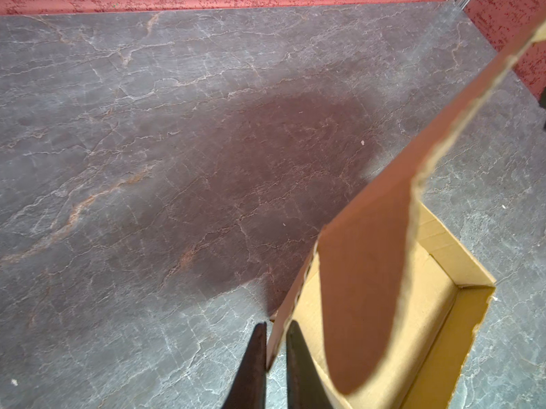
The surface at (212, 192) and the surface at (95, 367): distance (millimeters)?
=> Approximately 172 millimeters
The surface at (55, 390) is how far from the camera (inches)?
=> Approximately 7.1 inches
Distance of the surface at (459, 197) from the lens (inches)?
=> Approximately 13.0 inches
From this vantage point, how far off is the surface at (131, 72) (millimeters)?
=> Approximately 298 millimeters
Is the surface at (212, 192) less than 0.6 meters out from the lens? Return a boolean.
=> True
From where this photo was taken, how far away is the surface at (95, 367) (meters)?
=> Approximately 0.191 meters
